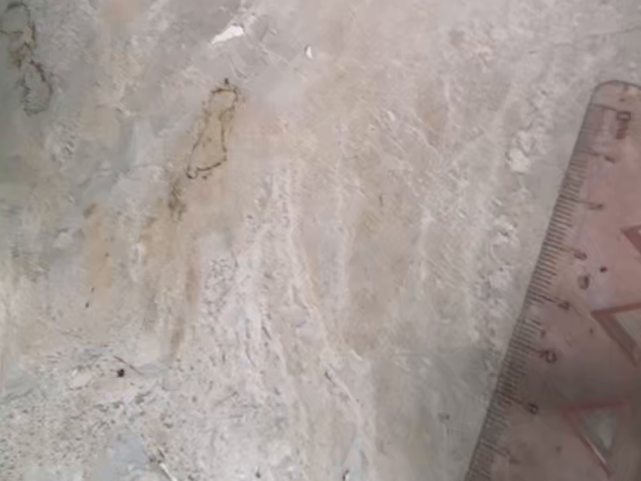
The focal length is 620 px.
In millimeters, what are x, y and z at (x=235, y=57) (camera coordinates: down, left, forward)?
(-50, 24, 183)

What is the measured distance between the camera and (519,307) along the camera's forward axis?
12.9cm

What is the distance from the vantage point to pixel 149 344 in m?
0.177

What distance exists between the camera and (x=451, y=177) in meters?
0.142

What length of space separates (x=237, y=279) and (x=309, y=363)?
30 millimetres

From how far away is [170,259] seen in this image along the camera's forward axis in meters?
0.180

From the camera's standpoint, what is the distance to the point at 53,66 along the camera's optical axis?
8.75 inches

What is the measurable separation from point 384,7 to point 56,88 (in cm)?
12.1

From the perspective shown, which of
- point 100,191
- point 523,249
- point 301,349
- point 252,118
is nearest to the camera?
point 523,249

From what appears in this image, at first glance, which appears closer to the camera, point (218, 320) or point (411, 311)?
point (411, 311)

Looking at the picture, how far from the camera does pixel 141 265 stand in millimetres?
185

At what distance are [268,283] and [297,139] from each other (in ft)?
0.118

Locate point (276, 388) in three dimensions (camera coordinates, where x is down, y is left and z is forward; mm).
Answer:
(32, 9, 155)

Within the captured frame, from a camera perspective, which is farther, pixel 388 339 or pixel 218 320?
pixel 218 320

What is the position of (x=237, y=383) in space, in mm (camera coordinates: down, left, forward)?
(32, 19, 161)

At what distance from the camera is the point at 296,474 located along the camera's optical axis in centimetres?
14.8

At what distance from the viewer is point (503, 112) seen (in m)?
0.138

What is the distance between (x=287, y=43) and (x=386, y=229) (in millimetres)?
61

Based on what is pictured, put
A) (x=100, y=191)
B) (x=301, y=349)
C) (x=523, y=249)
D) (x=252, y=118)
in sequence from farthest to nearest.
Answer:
(x=100, y=191), (x=252, y=118), (x=301, y=349), (x=523, y=249)

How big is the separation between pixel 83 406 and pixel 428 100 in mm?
122

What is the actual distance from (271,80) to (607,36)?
0.089 meters

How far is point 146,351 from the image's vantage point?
0.584ft
